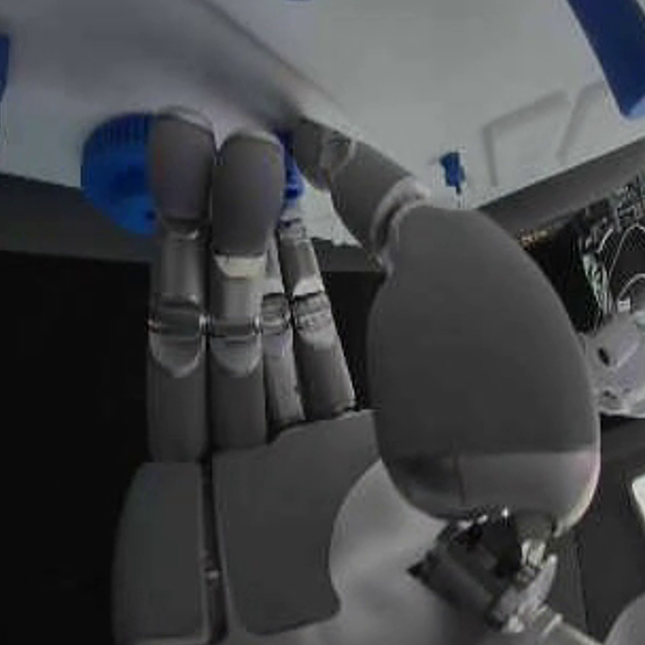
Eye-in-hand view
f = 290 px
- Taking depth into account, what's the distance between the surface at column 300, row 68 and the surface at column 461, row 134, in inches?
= 4.1
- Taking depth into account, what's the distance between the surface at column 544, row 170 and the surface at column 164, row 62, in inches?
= 11.4
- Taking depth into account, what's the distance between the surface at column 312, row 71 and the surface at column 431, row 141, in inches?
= 3.5
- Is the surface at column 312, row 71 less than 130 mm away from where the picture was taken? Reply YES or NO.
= YES
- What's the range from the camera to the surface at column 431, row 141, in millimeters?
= 132
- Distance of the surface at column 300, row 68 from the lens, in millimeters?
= 70
